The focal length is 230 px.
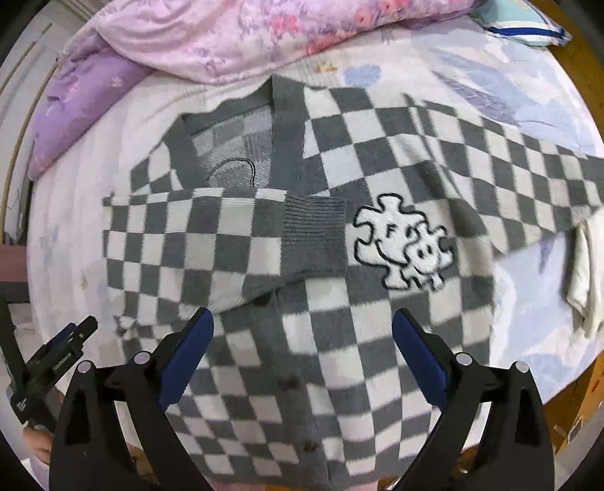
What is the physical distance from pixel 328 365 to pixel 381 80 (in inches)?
15.50

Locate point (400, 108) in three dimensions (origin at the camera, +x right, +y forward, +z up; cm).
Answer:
(13.0, 25.4, 18.1)

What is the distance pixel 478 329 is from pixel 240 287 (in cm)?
29.9

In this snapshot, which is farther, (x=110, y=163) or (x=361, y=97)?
(x=110, y=163)

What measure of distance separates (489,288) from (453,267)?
5.7 centimetres

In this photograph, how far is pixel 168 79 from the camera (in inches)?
13.47

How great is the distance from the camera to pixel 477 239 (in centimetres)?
20.9

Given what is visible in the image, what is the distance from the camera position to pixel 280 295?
25.7cm

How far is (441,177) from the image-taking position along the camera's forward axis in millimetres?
223

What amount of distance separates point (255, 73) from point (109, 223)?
353mm

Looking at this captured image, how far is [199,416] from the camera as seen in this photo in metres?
0.268

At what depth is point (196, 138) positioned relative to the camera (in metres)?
0.308

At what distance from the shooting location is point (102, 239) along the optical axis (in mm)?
306

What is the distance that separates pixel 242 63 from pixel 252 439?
1.927ft

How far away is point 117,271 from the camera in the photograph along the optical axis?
0.297 m

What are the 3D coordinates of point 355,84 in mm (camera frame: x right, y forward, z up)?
(79, 280, 236)

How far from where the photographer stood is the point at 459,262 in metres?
0.227

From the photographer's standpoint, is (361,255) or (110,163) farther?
(110,163)

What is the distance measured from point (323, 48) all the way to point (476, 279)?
1.334 ft

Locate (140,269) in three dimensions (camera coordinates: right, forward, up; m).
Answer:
(-0.242, 0.291, -0.035)

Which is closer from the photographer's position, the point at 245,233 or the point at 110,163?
the point at 245,233
